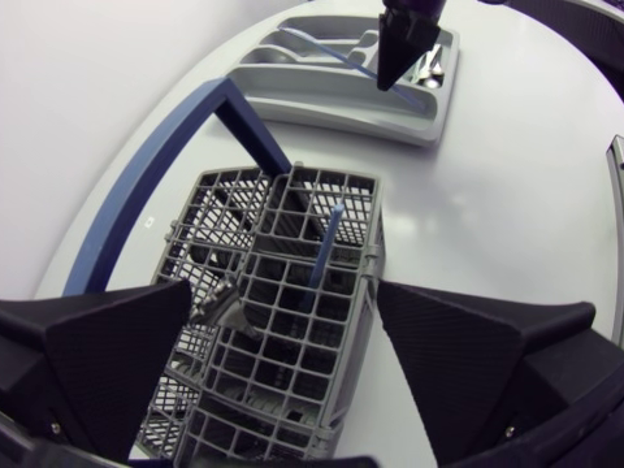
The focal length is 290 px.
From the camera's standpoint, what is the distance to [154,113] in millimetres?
561

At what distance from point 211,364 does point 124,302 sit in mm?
108

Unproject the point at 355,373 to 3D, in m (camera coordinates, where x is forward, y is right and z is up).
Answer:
(0.211, 0.036, -0.109)

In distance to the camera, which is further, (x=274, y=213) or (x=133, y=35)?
(x=133, y=35)

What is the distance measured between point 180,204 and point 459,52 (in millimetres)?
521

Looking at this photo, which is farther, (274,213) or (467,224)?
(467,224)

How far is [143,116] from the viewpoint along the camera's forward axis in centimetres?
58.2

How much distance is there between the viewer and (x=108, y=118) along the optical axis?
50.2 cm

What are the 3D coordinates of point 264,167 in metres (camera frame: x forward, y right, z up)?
(0.190, -0.031, 0.044)

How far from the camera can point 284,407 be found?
0.133m

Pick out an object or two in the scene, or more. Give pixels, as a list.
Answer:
- blue straw (321, 254)
- basket (308, 339)

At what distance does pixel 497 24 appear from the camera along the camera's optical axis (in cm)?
40.5

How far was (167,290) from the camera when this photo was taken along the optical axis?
0.081 metres

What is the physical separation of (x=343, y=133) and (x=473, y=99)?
19.7 cm

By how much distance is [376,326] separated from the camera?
254 mm

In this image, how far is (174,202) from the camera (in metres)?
0.402

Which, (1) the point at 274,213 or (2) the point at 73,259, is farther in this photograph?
(2) the point at 73,259

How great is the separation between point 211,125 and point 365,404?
1.540 feet
